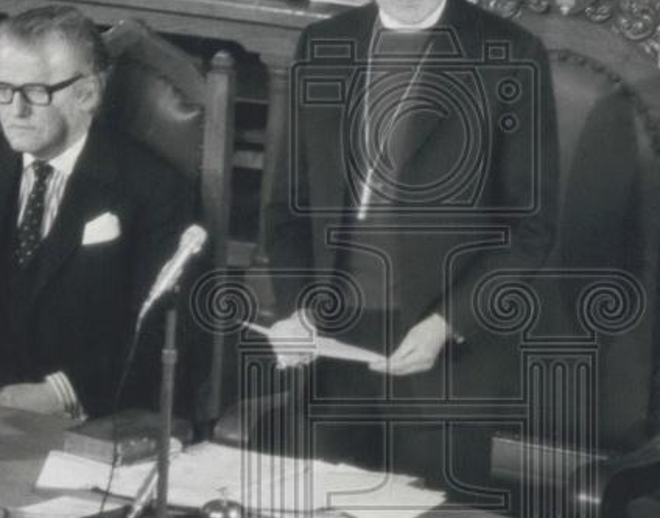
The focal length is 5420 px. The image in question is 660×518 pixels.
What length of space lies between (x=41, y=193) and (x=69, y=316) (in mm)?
217

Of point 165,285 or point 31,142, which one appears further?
point 31,142

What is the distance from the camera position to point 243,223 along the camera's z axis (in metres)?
10.8

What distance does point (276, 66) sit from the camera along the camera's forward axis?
10.1 metres

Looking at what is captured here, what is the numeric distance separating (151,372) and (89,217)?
0.27 meters

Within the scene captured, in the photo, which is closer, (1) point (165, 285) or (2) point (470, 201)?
(1) point (165, 285)

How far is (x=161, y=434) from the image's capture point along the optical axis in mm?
6846

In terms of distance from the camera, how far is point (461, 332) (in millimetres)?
9002

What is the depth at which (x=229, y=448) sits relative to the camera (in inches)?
297

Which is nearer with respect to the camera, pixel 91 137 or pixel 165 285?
pixel 165 285

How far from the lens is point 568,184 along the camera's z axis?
878cm

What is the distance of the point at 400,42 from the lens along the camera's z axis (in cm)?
890

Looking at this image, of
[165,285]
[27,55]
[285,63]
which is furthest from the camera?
[285,63]

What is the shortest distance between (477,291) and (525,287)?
9cm

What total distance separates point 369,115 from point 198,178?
547mm

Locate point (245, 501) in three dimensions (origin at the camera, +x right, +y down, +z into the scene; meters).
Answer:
(-0.11, 0.32, 7.14)

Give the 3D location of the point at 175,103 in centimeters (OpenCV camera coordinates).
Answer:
(-24, -25, 854)

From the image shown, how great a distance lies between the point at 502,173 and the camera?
8.71 m

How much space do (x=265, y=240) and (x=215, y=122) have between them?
102 centimetres

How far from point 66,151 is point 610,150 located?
0.88 m

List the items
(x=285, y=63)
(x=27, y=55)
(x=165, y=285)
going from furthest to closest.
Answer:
(x=285, y=63) → (x=27, y=55) → (x=165, y=285)

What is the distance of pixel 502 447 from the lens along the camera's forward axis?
29.0 feet

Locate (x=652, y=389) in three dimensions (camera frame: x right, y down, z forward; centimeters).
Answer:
(53, 21, 891)
